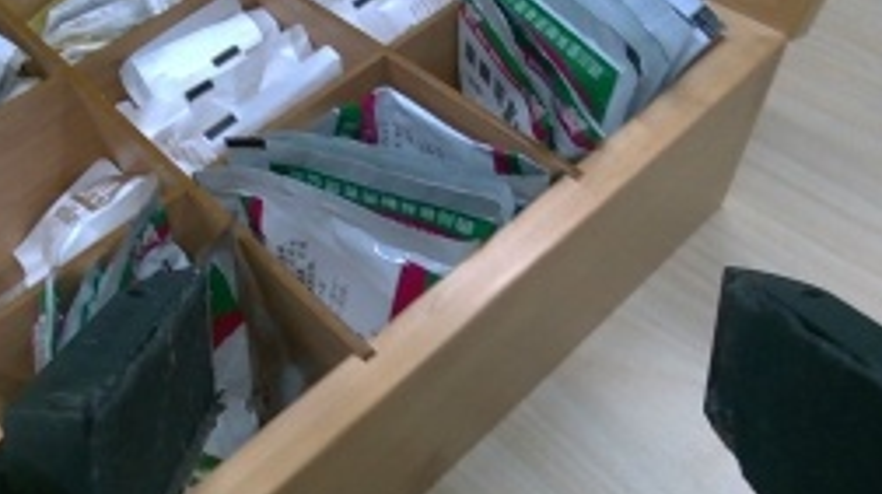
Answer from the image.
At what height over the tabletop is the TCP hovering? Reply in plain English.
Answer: I'd estimate 12.2 centimeters.
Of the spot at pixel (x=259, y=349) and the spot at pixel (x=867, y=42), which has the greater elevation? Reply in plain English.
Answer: It's the spot at pixel (x=259, y=349).
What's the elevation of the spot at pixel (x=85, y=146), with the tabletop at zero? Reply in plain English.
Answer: Its height is 4.7 centimeters.
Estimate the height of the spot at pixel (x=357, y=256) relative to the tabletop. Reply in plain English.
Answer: It's 6.3 centimeters up.
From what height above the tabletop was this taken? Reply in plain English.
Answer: The camera is at 21.8 centimeters.
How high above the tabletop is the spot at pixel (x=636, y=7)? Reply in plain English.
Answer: Its height is 8.8 centimeters.
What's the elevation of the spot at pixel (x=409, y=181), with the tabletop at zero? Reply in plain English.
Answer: Its height is 7.9 centimeters.
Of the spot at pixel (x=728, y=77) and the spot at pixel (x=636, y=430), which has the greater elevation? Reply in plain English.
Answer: The spot at pixel (x=728, y=77) is higher.
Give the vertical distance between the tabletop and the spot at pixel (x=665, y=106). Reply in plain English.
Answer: It's 7.5 centimeters up.
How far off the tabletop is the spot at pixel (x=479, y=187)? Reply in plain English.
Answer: It's 7.5 centimeters up.
